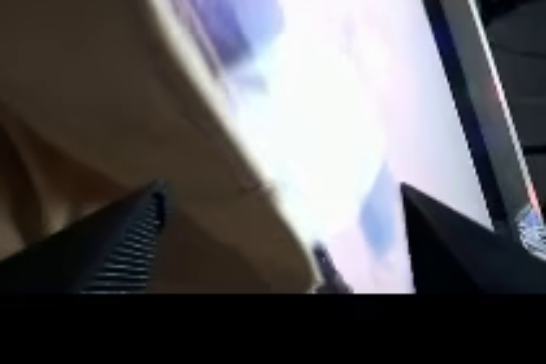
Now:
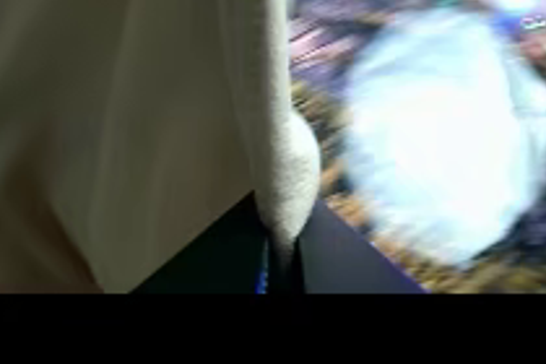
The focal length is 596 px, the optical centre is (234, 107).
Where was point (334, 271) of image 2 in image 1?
on the gripper
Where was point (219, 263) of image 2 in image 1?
on the gripper
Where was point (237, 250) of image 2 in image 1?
on the gripper
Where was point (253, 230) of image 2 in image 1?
on the gripper
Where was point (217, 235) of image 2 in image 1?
on the gripper
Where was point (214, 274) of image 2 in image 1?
on the gripper
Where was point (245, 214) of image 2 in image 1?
on the gripper
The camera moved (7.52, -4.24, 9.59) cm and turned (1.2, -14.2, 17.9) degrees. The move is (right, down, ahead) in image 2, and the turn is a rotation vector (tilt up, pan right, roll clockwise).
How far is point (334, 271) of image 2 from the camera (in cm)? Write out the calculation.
Same point in image 1: it moves with the camera, so can't triangulate
Depth ≈ 11.1 cm
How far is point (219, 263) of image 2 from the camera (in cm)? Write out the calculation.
Same point in image 1: it moves with the camera, so can't triangulate
Depth ≈ 11.3 cm
